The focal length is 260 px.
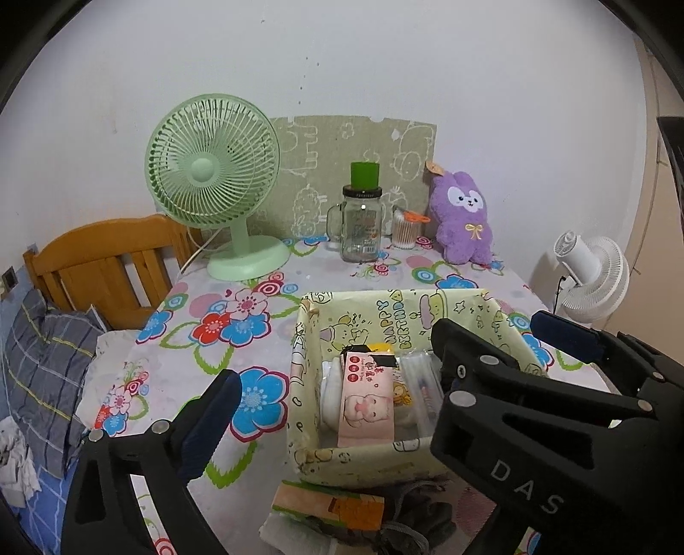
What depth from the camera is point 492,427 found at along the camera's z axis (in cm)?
5.1

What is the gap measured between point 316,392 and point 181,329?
0.258m

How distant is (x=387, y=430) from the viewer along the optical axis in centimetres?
16.9

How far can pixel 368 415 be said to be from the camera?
0.585ft

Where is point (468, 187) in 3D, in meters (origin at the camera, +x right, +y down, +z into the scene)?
(0.279, -0.250, 0.507)

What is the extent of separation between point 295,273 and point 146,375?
30.4cm

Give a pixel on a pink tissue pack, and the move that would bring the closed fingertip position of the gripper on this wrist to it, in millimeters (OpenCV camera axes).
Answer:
[367, 397], offset (18, 41, 60)

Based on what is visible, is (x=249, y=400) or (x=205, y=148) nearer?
(x=249, y=400)

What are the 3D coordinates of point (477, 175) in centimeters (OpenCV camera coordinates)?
(33.0, -30.6, 54.4)

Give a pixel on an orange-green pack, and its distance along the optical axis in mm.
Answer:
[329, 505], 129 mm

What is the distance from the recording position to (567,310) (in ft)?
1.915

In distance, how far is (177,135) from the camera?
0.257m

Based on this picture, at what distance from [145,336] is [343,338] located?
31.0 cm

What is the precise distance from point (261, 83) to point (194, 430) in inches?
23.68

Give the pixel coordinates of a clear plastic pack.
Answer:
[421, 384]

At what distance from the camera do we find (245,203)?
0.361m

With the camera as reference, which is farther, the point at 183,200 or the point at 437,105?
the point at 437,105

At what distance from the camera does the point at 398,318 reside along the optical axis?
259 mm

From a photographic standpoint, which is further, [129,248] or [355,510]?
[129,248]

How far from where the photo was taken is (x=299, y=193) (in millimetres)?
550

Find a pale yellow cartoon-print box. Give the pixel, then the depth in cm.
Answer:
(306, 354), 19.1 cm
